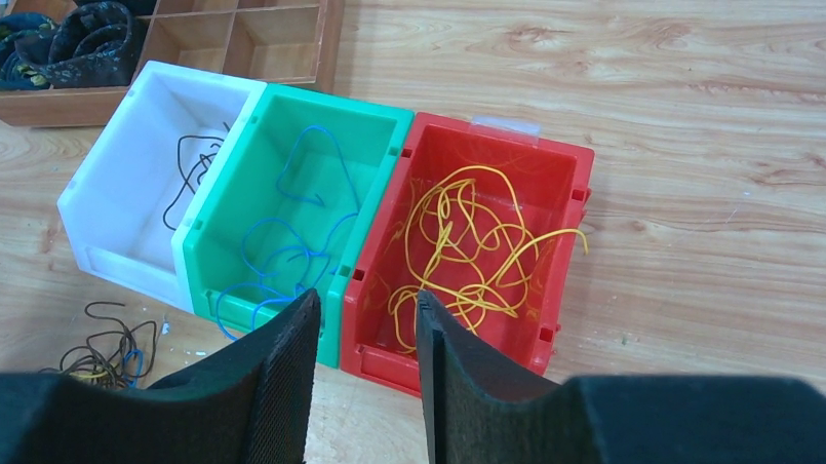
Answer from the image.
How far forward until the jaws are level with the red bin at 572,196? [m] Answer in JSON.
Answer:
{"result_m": 0.114}
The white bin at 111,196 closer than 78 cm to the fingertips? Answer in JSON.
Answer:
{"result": true}
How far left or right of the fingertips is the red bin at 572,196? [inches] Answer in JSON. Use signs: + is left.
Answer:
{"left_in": -4.6}
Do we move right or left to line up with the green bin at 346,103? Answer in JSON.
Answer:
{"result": "left"}
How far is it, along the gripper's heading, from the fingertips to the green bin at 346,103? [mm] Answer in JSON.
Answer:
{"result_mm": 203}
